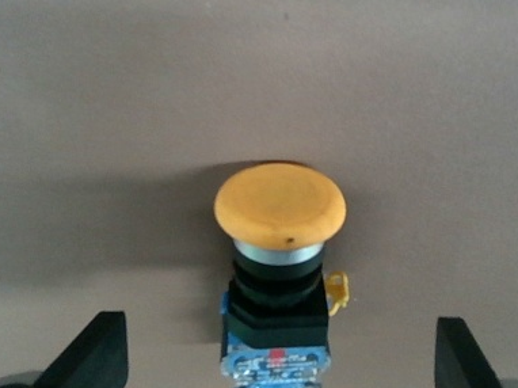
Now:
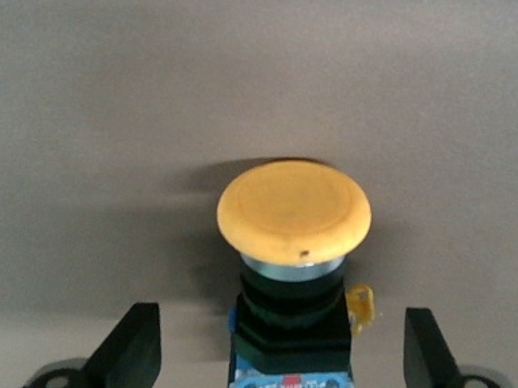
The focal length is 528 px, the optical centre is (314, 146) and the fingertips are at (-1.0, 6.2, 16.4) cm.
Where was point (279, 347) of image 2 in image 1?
[266, 324]
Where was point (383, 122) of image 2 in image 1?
[359, 130]
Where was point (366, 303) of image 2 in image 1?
[342, 286]
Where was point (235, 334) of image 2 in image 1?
[227, 313]
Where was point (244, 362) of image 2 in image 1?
[235, 338]
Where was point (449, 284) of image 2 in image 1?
[413, 270]
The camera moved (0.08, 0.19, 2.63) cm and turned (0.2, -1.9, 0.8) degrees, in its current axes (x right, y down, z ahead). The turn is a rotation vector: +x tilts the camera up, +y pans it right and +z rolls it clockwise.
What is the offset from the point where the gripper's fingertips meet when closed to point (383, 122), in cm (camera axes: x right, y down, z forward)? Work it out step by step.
In image 1: (359, 130)
Lens distortion: small
Corrected for the turn = (359, 130) rotated by (-0.2, 1.9, -0.8) degrees = (376, 131)
Disparity in y = 131 - 122 = 9 px, too small to triangulate
Depth by eye: about 14.7 cm
Right of the camera = (x - centre x) * depth / focal length = (383 - 314) * 14.7 / 528 = 1.9 cm
Down from the camera = (y - centre y) * depth / focal length = (122 - 146) * 14.7 / 528 = -0.7 cm
From the fingertips = (right, down, depth) - fingertips = (1.9, -0.7, 14.7) - (-1.0, 6.2, 16.4) = (2.9, -6.9, -1.7) cm
If I closed now, would that point be between the fingertips? no
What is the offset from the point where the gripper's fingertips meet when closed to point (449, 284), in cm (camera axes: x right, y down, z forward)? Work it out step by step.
In image 1: (413, 270)
Lens distortion: small
Corrected for the turn = (413, 270) rotated by (-0.2, 1.9, -0.8) degrees = (433, 271)
Disparity in x = 433 - 449 = -16 px
Pixels from centre = 433 - 314 = 119 px
Depth = (focal length * move right - pixels from centre * move ahead) / disparity = (528 * 0.08 - 119 * 2.63) / (-16) = (42.24 - 312.97) / (-16) = -270.73 / (-16) = 16.9 cm
Right of the camera = (x - centre x) * depth / focal length = (449 - 314) * 16.9 / 528 = 4.3 cm
Down from the camera = (y - centre y) * depth / focal length = (284 - 146) * 16.9 / 528 = 4.4 cm
From the fingertips = (right, down, depth) - fingertips = (4.3, 4.4, 16.9) - (-1.0, 6.2, 16.4) = (5.3, -1.8, 0.5) cm
If I closed now, would that point be between the fingertips? no
